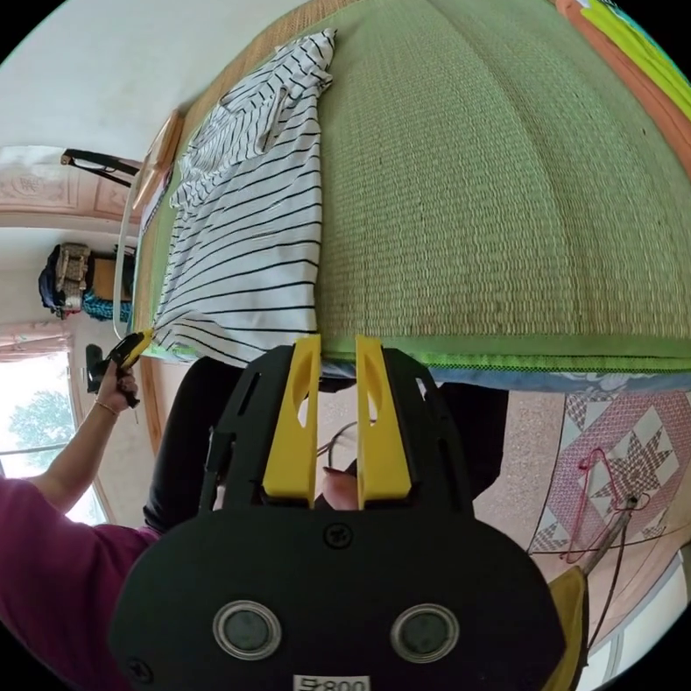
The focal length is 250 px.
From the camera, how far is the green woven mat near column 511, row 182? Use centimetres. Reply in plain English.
From where the picture was taken, the green woven mat near column 511, row 182 is about 13.5 cm away.

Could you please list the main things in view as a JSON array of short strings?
["striped shirt", "green woven mat", "black and yellow gripper in the foreground", "second black and yellow gripper held in a hand", "person in a purple top", "window", "pink curtain", "patterned cloth with star shapes", "bags by the wall"]

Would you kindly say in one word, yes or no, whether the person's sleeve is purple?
Yes

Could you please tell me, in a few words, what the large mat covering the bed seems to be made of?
Woven straw or similar fibre

